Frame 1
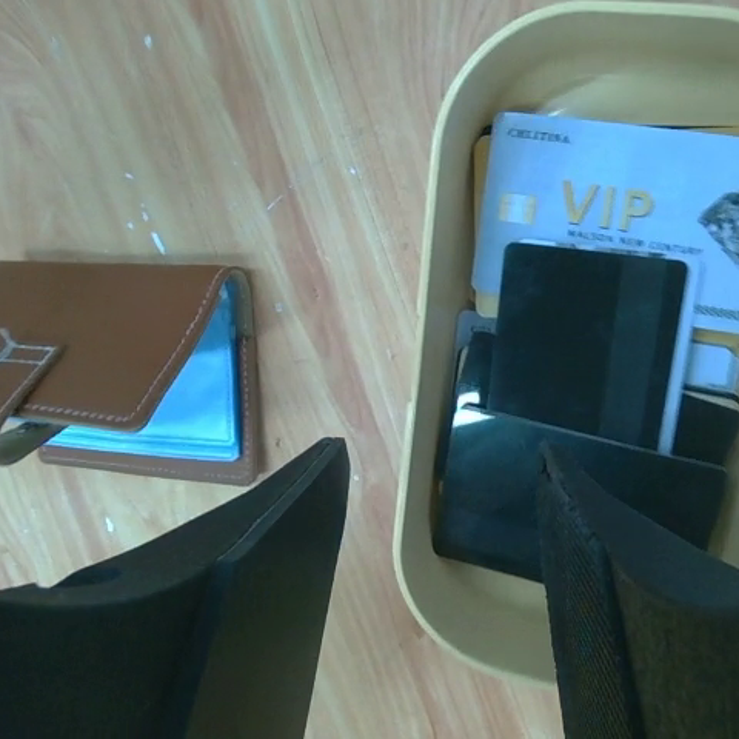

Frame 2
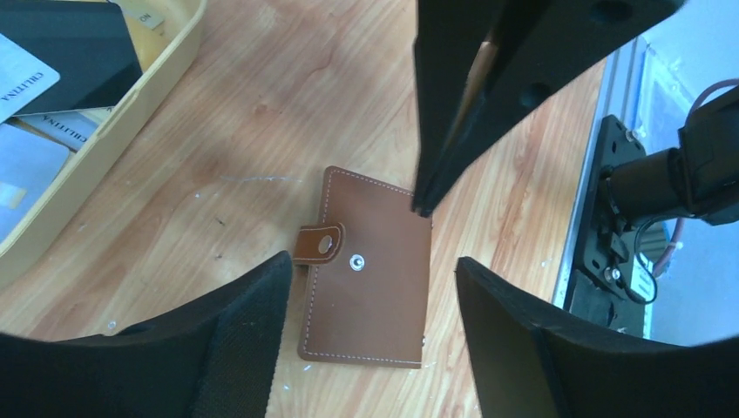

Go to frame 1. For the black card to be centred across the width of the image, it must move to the left.
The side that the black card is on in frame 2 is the left.
